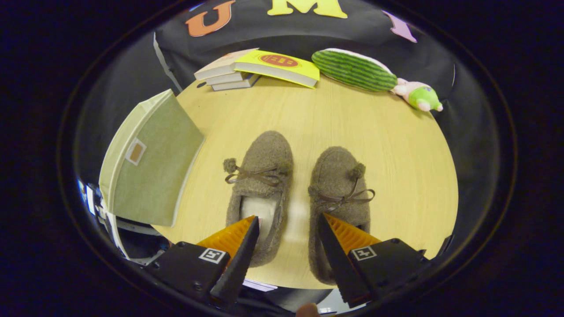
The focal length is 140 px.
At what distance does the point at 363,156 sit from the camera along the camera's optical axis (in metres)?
0.256

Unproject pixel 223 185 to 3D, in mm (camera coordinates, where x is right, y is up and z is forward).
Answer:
(-125, -47, 260)

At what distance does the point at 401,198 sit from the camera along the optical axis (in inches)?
7.96

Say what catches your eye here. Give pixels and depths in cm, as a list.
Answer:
- counter (396, 145): 25.8 cm

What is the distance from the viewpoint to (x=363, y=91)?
0.370 meters

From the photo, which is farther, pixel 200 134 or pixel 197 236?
pixel 200 134

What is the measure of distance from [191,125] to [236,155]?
0.138 m

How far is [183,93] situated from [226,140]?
1.945ft

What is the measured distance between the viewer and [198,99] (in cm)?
45.3

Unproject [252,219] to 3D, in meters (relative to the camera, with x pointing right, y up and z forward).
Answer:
(-0.036, -0.067, 0.139)

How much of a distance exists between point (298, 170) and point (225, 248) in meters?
0.198

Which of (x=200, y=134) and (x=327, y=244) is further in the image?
(x=200, y=134)

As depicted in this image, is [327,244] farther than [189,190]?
No

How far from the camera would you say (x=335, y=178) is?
174mm

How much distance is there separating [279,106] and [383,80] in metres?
0.337

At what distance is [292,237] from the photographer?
201 mm

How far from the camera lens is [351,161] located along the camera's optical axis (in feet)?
0.611

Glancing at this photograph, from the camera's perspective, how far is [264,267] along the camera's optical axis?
0.581ft
